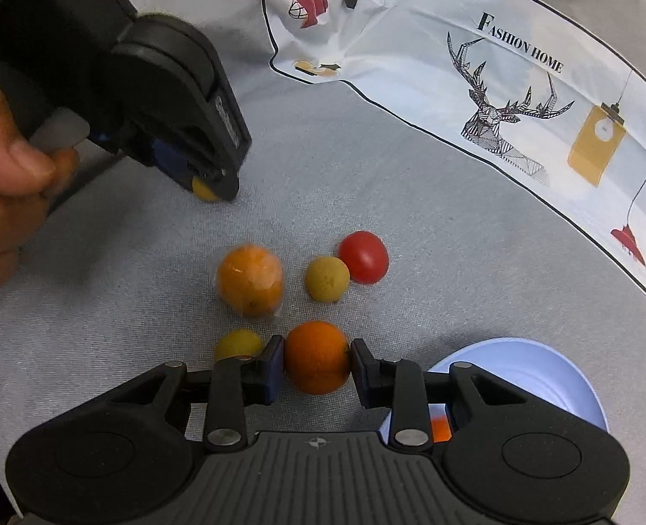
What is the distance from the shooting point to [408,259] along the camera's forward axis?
225 millimetres

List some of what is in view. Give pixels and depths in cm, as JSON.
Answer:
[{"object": "red tomato", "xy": [363, 258], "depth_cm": 19.6}, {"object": "light blue bowl", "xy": [547, 368], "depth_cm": 17.0}, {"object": "yellow-green fruit", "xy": [327, 279], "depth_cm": 18.5}, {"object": "yellow fruit", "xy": [203, 190], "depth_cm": 20.2}]

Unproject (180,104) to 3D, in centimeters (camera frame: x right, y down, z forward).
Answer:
(-4.8, -5.4, 9.1)

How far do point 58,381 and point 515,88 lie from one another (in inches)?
22.63

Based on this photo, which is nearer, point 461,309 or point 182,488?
point 182,488

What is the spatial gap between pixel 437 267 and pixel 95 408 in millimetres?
220

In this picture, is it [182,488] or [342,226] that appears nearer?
[182,488]

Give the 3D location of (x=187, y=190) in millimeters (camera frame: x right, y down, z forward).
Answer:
(-107, -57, 232)

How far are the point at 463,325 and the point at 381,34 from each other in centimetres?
41.8

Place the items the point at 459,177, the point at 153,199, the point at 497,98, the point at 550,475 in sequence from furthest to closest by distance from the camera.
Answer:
the point at 497,98
the point at 459,177
the point at 153,199
the point at 550,475

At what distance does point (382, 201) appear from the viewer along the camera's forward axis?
251 mm

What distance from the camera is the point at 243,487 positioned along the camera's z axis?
0.141 feet

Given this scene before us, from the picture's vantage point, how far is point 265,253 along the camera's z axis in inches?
6.92

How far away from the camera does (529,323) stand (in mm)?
207

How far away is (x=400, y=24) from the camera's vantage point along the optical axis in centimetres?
35.3

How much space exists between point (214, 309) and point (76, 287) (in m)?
0.111

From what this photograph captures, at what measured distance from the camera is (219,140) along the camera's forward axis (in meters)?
0.113

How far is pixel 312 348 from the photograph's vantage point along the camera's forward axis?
0.125m
